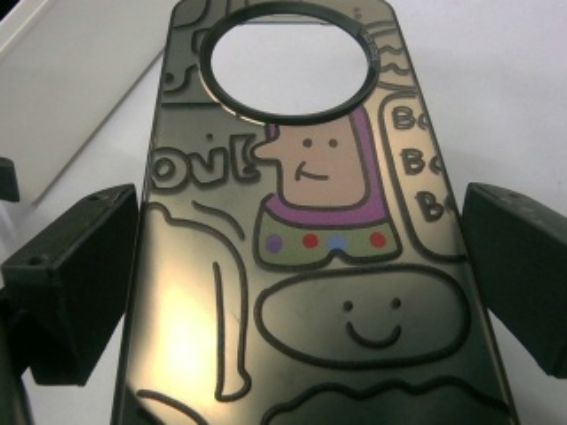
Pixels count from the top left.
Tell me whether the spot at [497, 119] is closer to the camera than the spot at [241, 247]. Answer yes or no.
no
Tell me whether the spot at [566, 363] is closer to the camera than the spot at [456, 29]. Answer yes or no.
yes
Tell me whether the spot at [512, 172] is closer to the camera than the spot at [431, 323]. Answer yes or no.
no
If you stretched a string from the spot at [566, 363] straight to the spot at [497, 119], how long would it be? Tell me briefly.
It's about 122 mm.
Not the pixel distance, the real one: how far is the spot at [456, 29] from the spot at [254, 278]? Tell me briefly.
About 191 mm, straight-line.
